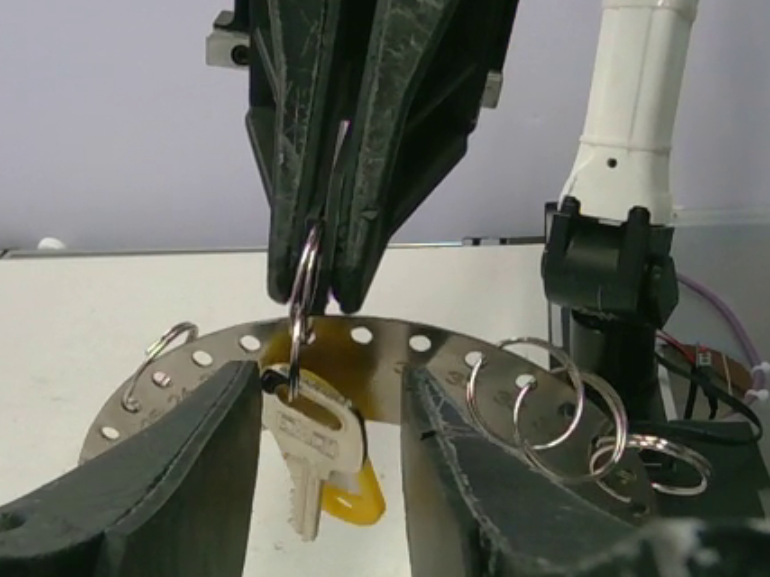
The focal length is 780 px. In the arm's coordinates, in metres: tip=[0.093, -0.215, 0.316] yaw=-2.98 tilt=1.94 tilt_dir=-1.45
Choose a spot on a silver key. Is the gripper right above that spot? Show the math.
Silver key: pixel (323, 451)
Spot straight below the gripper: (335, 427)
Error right in the image ≈ -0.004 m
Error up in the image ≈ 0.007 m (measured in the arm's xy plane; from this camera angle, the point appears below the landing spot)
Image right, in the arm's axes = (cos(yaw), sin(yaw)) = (cos(-2.98), sin(-2.98)) = (-0.987, -0.161)
Image up, in the arm's axes = (-sin(yaw), cos(yaw)) = (0.161, -0.987)
Move = error right * image right + error up * image up = -0.004 * (-0.987, -0.161) + 0.007 * (0.161, -0.987) = (0.005, -0.006) m
Target = tip + move = (0.093, -0.215) + (0.005, -0.006) = (0.098, -0.221) m
Length of the move = sqrt(0.005^2 + (-0.006)^2) = 0.008 m
Lined up (within 0.02 m)? 0.008 < 0.02, so yes
